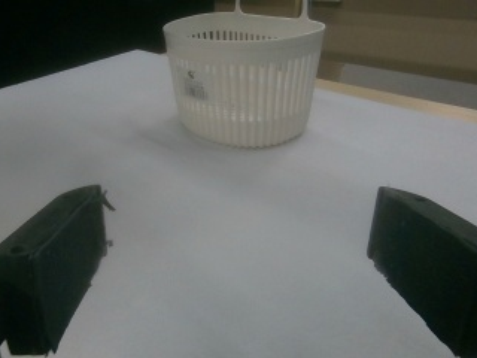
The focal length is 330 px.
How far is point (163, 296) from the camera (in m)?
0.191
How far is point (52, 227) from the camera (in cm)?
7.0
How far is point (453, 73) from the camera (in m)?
1.392
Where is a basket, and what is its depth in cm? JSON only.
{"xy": [242, 79], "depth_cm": 28.2}
